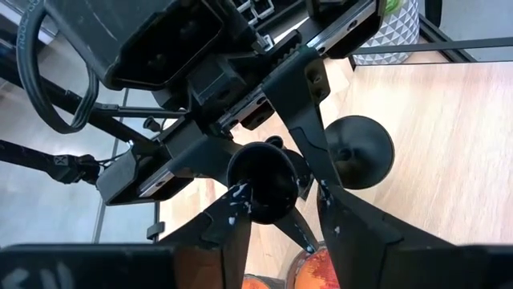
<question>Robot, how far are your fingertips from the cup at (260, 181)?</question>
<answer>About 1.0 cm from the cup at (260, 181).</answer>
